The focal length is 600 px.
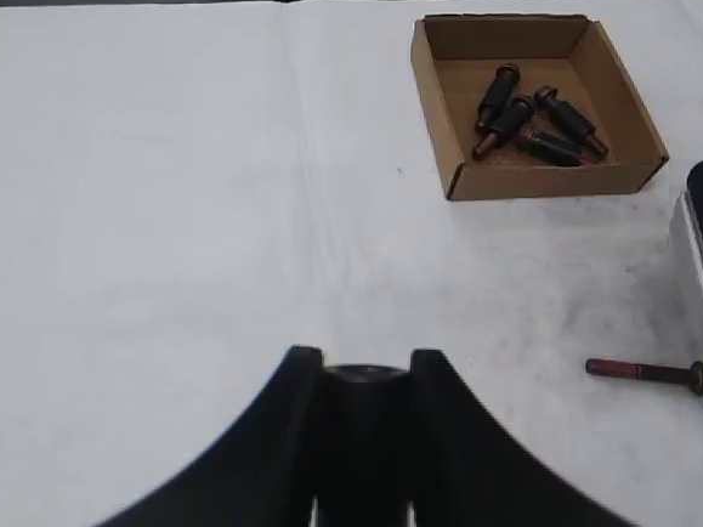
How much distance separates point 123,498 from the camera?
0.31 m

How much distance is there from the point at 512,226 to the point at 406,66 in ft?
0.57

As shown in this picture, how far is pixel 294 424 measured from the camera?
87mm

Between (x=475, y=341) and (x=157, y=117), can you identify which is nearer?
(x=475, y=341)

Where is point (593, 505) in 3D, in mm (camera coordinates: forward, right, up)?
(70, 27, -27)

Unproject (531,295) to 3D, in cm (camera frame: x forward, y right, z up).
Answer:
(39.2, 11.7, -2.1)

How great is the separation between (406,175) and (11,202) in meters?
0.26

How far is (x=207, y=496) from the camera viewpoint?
0.07 m

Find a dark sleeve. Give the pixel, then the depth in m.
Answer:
(364, 390), 0.106 m

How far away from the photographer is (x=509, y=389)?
14.08 inches

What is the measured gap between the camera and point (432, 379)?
101 millimetres

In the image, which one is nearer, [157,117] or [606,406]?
[606,406]

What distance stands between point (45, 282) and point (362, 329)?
192 mm

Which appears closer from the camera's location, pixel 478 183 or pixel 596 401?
pixel 596 401

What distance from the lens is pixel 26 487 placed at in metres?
0.31

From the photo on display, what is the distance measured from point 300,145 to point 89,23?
21.0cm

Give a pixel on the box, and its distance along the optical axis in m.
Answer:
(455, 100), 0.479 m

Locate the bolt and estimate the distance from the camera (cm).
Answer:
(644,372), 36.0 cm

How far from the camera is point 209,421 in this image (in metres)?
0.33

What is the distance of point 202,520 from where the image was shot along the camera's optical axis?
2.52 inches
